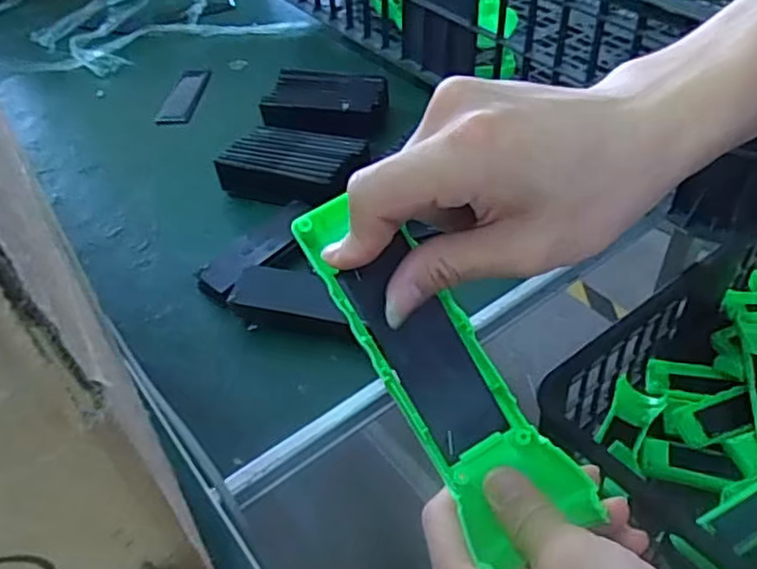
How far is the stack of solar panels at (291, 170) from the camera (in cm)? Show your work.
Edge pixels: (215, 158), (350, 176)
Physical size ≈ 9.9 cm
Apparent size = √((350 − 215)² + (176 − 158)²) = 136 px
Focal length ≈ 650 px
Depth = focal length × physical size ÷ apparent size = 650 × 9.9 ÷ 136 = 47.3 cm
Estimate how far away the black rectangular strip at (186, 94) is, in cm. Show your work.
Edge pixels: (199, 70), (169, 124)
Physical size ≈ 5.7 cm
Apparent size = √((199 − 169)² + (124 − 70)²) = 62 px
Depth = focal length × physical size ÷ apparent size = 650 × 5.7 ÷ 62 = 59.8 cm
